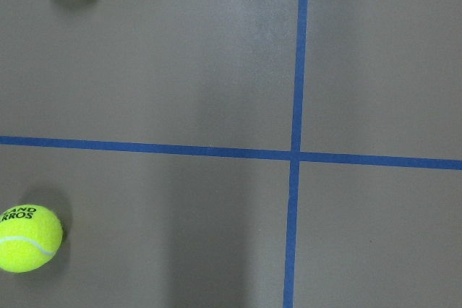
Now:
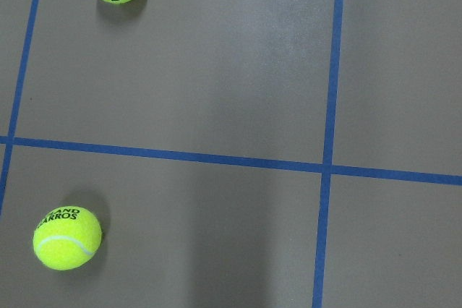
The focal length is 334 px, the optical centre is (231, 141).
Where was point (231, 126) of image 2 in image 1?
[196, 114]
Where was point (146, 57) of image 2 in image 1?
[104, 45]
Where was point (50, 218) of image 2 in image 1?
[4, 218]
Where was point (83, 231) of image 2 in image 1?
[40, 231]
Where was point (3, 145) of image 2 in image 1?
out of view
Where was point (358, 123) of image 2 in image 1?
[327, 107]
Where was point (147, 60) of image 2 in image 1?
[105, 48]
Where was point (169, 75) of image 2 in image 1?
[129, 63]
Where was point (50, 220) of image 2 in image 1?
[4, 220]
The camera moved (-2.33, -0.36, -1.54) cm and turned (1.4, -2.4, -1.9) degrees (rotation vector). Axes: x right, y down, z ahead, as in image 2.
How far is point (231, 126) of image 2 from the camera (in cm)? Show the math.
In image 1: (196, 114)
Lens distortion: small
Corrected for the turn = (196, 114) rotated by (-1.4, 2.4, 1.9) degrees = (211, 121)
Disparity in x = 211 - 231 = -20 px
Pixels from centre = 211 - 231 = -20 px
Depth = (focal length * move right - pixels from centre * move ahead) / disparity = (334 * (-2.33) - (-20) * (-1.54)) / (-20) = (-778.22 - 30.8) / (-20) = -809.02 / (-20) = 40.5 cm
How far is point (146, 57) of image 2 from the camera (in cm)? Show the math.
In image 1: (104, 45)
Lens distortion: small
Corrected for the turn = (104, 45) rotated by (-1.4, 2.4, 1.9) degrees = (124, 51)
Disparity in x = 124 - 146 = -22 px
Pixels from centre = 124 - 231 = -107 px
Depth = (focal length * move right - pixels from centre * move ahead) / disparity = (334 * (-2.33) - (-107) * (-1.54)) / (-22) = (-778.22 - 164.78) / (-22) = -943 / (-22) = 42.9 cm
